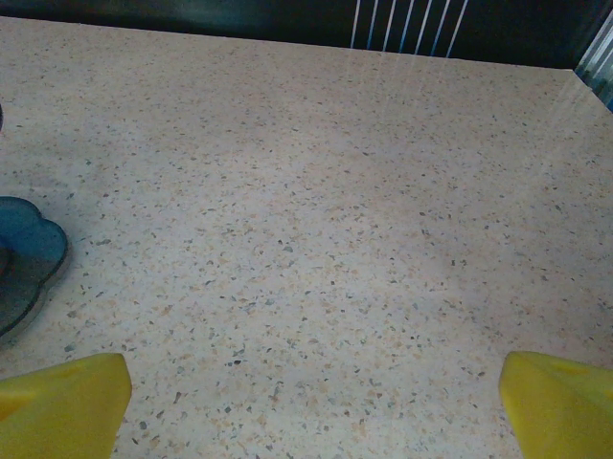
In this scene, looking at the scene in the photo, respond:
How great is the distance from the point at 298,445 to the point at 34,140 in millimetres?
263

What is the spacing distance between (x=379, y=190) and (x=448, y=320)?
0.322 ft

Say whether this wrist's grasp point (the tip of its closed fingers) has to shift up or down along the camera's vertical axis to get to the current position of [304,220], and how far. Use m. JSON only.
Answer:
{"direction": "up", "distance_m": 0.042}

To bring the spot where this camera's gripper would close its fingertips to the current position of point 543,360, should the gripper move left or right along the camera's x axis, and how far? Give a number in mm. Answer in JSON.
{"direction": "right", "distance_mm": 50}

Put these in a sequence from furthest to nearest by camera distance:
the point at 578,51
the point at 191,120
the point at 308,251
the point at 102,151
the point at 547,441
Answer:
the point at 578,51
the point at 191,120
the point at 102,151
the point at 308,251
the point at 547,441

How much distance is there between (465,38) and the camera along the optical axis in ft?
1.36

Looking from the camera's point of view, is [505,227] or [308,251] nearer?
[308,251]

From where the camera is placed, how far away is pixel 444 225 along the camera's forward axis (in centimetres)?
23.4

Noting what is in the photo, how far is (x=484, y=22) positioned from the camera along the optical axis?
0.40 meters

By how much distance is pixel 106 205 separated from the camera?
223mm

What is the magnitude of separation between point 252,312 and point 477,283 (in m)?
0.12

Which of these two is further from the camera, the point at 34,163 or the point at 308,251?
the point at 34,163

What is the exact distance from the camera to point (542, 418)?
3.07 inches

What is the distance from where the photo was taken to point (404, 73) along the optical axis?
1.217 feet

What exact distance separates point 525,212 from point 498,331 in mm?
100

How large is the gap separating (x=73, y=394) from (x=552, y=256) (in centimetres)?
24.6

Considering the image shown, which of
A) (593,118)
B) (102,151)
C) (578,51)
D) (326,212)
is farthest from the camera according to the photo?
(578,51)

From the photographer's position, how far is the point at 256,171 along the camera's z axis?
254 mm

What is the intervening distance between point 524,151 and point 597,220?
7.7 centimetres

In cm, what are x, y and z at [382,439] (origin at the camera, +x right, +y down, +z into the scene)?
(3.0, 8.4, 15.1)

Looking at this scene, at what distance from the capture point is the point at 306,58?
374mm

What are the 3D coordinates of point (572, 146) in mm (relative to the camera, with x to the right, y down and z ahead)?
(218, -72, 306)

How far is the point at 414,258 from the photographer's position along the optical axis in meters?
0.21

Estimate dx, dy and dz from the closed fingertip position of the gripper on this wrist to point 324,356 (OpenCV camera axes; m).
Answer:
(0.006, 0.022, 0.079)

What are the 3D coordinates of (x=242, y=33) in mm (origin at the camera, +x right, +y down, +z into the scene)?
(-73, -224, 418)

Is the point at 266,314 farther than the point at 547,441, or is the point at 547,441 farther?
the point at 266,314

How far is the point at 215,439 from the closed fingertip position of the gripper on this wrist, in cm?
8.0
